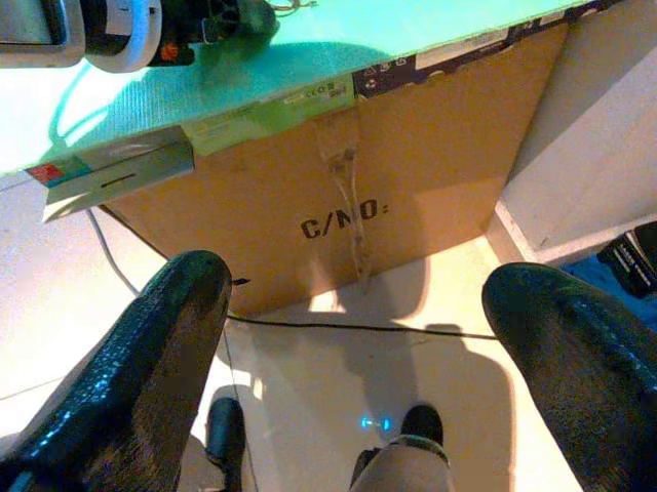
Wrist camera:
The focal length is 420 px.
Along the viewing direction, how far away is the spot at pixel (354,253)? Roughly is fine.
About 62 centimetres

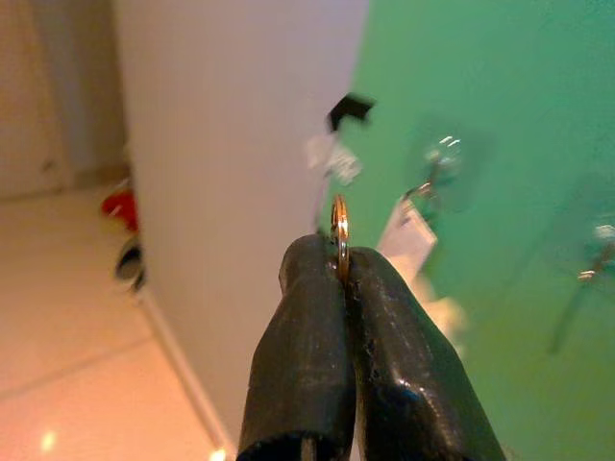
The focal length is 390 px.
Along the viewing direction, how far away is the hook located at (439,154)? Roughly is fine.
About 21 centimetres

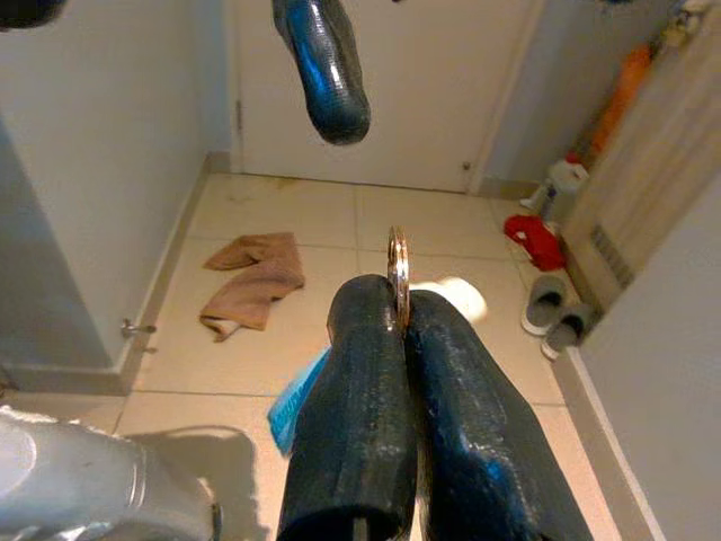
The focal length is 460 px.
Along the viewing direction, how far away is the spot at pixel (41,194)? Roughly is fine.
About 69 centimetres

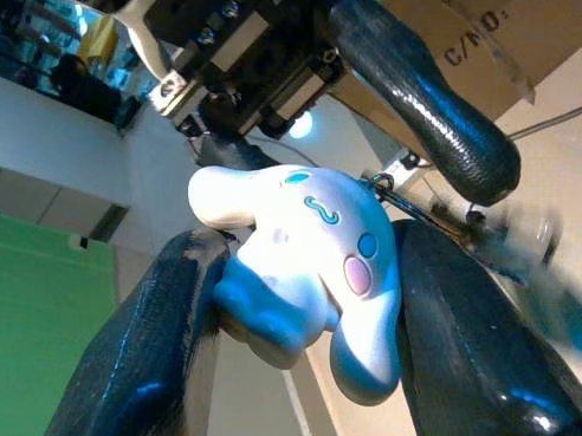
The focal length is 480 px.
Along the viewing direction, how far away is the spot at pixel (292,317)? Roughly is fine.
About 8 centimetres

